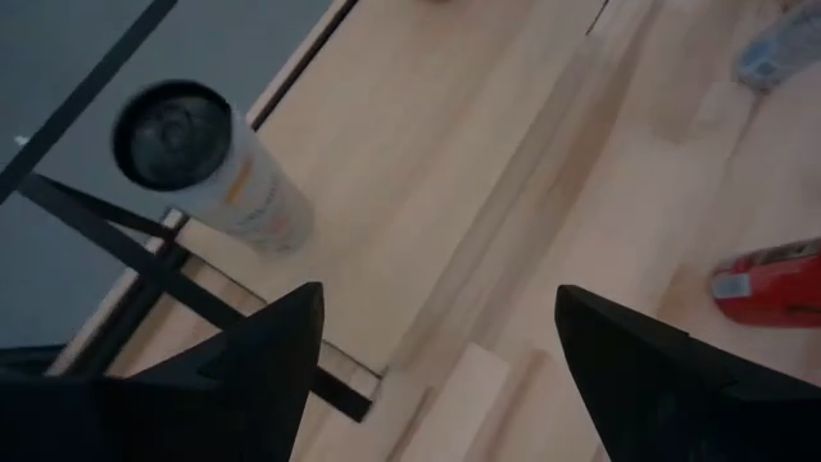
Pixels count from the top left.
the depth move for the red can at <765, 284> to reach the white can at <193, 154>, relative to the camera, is closer
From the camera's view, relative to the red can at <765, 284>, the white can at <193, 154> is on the left.
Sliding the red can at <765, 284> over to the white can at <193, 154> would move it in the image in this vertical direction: up.
